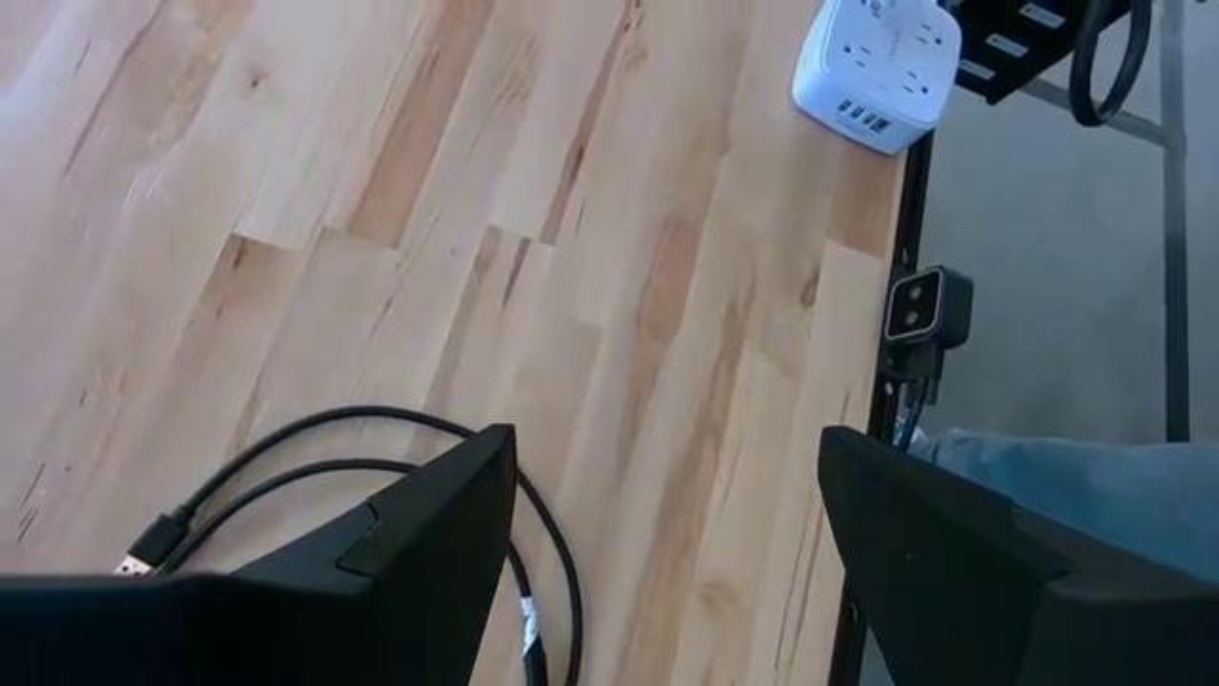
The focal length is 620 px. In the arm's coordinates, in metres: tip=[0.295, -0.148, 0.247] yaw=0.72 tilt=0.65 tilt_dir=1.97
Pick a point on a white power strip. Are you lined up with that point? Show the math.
White power strip: at (873, 79)
Where the gripper would land, going straight down: (528, 497)
Gap right in the picture ≈ 0.221 m
Gap up in the picture ≈ 0.277 m
Picture right, in the arm's axes = (cos(yaw), sin(yaw)) = (cos(0.72), sin(0.72)) = (0.752, 0.659)
Picture up, in the arm's axes = (-sin(yaw), cos(yaw)) = (-0.659, 0.752)
Move = gap right · picture right + gap up · picture up = 0.221 · (0.752, 0.659) + 0.277 · (-0.659, 0.752) = (-0.016, 0.354) m
Target = tip + move = (0.295, -0.148) + (-0.016, 0.354) = (0.279, 0.206) m
Distance to move = √((-0.016)² + 0.354²) = 0.354 m
Lined up (within 0.02 m)? 0.354 ≥ 0.02, so no
